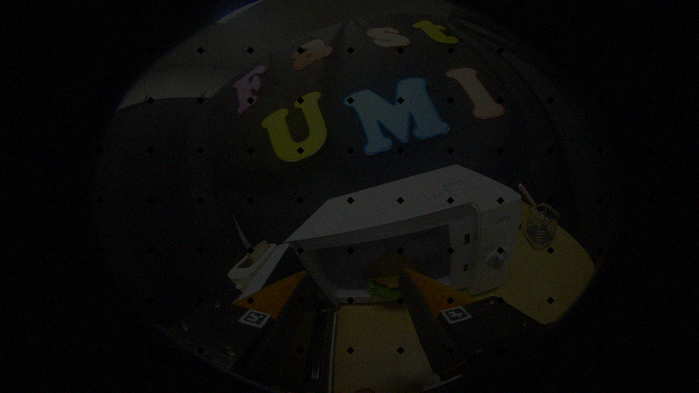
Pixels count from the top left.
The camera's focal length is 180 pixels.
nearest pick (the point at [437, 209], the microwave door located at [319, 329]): The point at [437, 209].
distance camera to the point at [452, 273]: 25.3 centimetres.
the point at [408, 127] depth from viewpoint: 57.5 centimetres.
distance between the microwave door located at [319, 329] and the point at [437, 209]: 32.6 centimetres.
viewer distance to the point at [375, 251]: 46.4 centimetres.
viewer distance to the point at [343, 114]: 61.1 centimetres.
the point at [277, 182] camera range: 75.2 centimetres.
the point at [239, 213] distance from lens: 81.6 centimetres.
